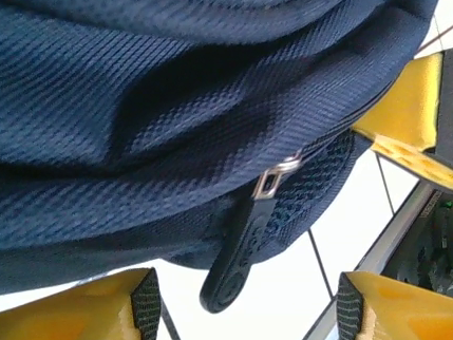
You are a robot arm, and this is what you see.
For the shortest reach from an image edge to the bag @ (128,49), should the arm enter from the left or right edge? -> left
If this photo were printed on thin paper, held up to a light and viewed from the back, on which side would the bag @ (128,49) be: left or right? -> right
